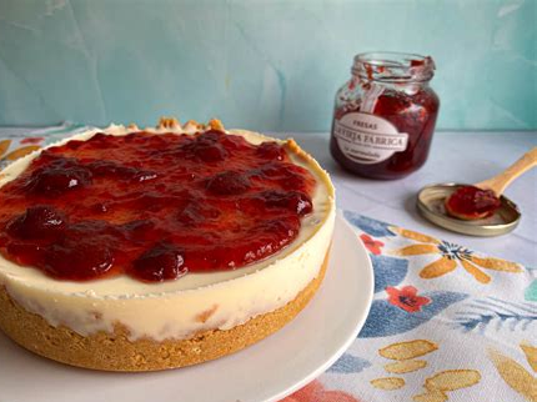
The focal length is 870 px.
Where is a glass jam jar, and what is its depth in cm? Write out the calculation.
Pixel: (385, 115)
Endpoints: (366, 176), (403, 54)
Span in pixels = √((403 − 366)² + (176 − 54)²) = 127 px
True span ≈ 10.2 cm
Depth = focal length × true span ÷ span in pixels = 870 × 10.2 ÷ 127 = 69.9 cm
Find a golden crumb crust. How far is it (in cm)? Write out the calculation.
Pixel: (120, 343)
Endpoints: (3, 331), (295, 316)
Span in pixels = √((295 − 3)² + (331 − 316)²) = 292 px
True span ≈ 15.1 cm
Depth = focal length × true span ÷ span in pixels = 870 × 15.1 ÷ 292 = 45.0 cm
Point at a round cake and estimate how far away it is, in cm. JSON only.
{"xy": [151, 242], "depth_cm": 46.0}
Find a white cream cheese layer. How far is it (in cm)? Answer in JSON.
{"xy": [162, 297], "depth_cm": 42.6}
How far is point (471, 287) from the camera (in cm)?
54.5
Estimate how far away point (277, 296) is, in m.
0.461
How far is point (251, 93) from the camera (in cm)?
79.7
